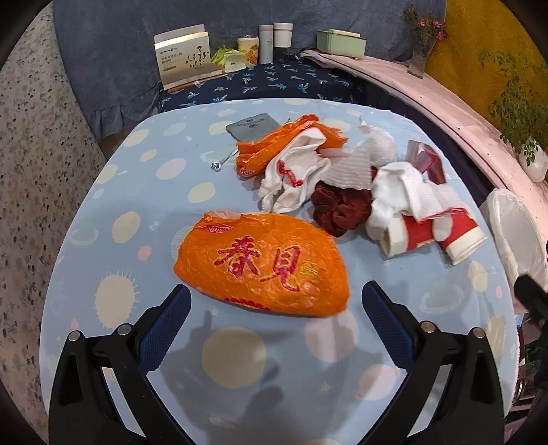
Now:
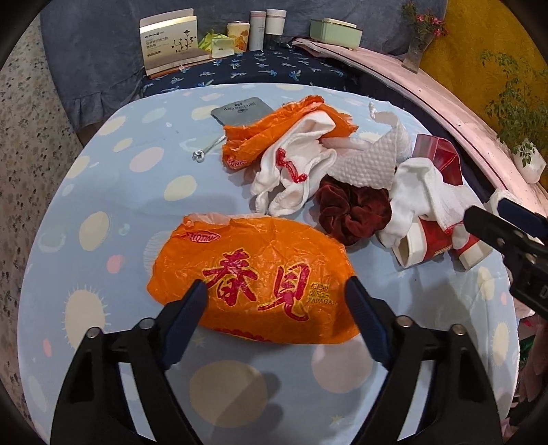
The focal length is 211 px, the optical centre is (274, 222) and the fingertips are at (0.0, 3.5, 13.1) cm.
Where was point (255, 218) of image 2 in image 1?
[260, 214]
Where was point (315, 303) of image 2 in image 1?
[305, 277]
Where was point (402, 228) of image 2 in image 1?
[383, 222]
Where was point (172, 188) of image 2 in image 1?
[194, 192]
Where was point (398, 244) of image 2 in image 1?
[382, 236]
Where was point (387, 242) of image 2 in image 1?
[373, 235]
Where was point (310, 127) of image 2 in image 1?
[306, 142]
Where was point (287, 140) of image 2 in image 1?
[286, 153]
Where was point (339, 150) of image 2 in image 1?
[333, 158]
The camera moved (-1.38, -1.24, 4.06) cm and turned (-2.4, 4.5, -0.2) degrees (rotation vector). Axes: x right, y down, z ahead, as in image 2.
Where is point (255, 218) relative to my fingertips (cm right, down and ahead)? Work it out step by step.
In image 1: (260, 214)
Lens distortion: small
Without the rotation = (260, 214) rotated by (2.4, -4.5, 0.2) degrees = (243, 205)
Parallax in y = 205 − 218 = -13 px
Pixels from centre = 205 − 222 = -17 px
Depth = (focal length × move down − pixels from centre × move ahead) / parallax = (211 × (-1.24) − (-17) × 4.06) / (-13) = (-261.64 − (-69.02)) / (-13) = -192.62 / (-13) = 14.8 cm
Right of the camera = (x − centre x) × depth / focal length = (255 − 274) × 14.8 / 211 = -1.3 cm
Down from the camera = (y − centre y) × depth / focal length = (218 − 222) × 14.8 / 211 = -0.3 cm
From the fingertips = (right, down, depth) − fingertips = (-1.3, -0.3, 14.8) − (0.0, 3.5, 13.1) = (-1.3, -3.8, 1.7) cm
Between the fingers? no
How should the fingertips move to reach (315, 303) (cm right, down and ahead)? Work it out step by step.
In image 1: (305, 277)
Lens distortion: small
Without the rotation = (305, 277) rotated by (2.4, -4.5, 0.2) degrees = (288, 267)
Parallax in y = 267 − 303 = -36 px
Pixels from centre = 267 − 222 = 45 px
Depth = (focal length × move down − pixels from centre × move ahead) / parallax = (211 × (-1.24) − 45 × 4.06) / (-36) = (-261.64 − 182.7) / (-36) = -444.34 / (-36) = 12.3 cm
Right of the camera ≈ 2.5 cm
Down from the camera ≈ 5.1 cm
From the fingertips = (right, down, depth) − fingertips = (2.5, 5.1, 12.3) − (0.0, 3.5, 13.1) = (2.5, 1.6, -0.8) cm
Between the fingers? maybe
